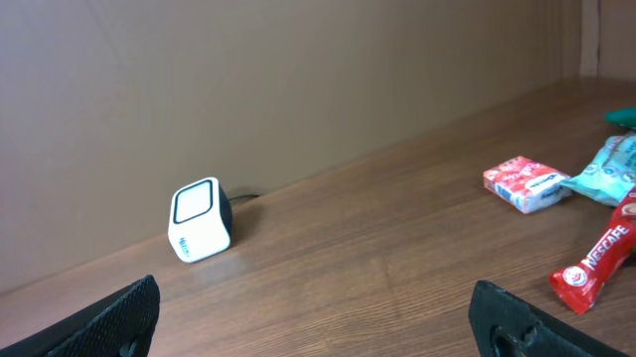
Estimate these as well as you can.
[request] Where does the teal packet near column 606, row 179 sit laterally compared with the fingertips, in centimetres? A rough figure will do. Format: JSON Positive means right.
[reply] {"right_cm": 27}
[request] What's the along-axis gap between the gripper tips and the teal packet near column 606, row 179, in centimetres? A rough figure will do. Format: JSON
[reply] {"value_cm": 20}
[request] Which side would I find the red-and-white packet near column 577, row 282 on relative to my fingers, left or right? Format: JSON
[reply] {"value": "right"}
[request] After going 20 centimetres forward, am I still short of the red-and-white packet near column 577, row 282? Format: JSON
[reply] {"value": false}
